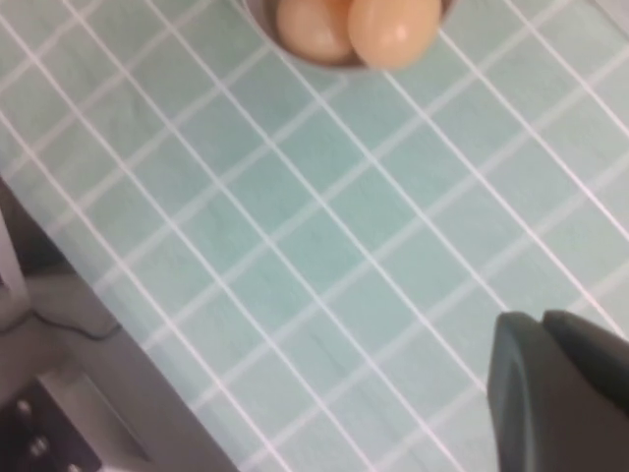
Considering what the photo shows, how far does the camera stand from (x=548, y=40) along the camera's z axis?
349mm

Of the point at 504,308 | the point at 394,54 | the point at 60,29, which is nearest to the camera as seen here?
the point at 394,54

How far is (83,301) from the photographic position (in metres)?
0.366

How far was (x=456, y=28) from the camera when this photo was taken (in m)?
0.353

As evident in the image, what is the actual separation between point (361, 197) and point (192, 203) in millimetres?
103

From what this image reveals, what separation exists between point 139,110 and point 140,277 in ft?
0.340

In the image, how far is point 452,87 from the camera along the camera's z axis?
0.352m

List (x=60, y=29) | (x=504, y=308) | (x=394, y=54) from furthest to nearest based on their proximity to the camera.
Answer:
(x=60, y=29), (x=504, y=308), (x=394, y=54)

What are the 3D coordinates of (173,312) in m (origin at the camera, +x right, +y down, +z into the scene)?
(-0.081, 0.042, 0.360)

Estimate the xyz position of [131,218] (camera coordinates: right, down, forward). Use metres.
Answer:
(-0.108, -0.015, 0.366)

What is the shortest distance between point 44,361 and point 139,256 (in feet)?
0.281

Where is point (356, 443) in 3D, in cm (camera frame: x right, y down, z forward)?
(2.9, 11.6, 34.5)

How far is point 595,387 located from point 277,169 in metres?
0.290

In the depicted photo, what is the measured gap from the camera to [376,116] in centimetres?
35.6

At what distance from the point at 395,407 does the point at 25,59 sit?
1.031ft

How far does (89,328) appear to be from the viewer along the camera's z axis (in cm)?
36.4

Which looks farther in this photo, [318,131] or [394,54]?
[318,131]

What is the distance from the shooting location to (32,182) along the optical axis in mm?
374

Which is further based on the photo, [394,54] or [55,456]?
[55,456]

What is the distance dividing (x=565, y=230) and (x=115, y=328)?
0.272 meters

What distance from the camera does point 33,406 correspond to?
1.183 ft

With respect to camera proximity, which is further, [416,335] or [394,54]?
[416,335]

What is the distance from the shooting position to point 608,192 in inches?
13.52
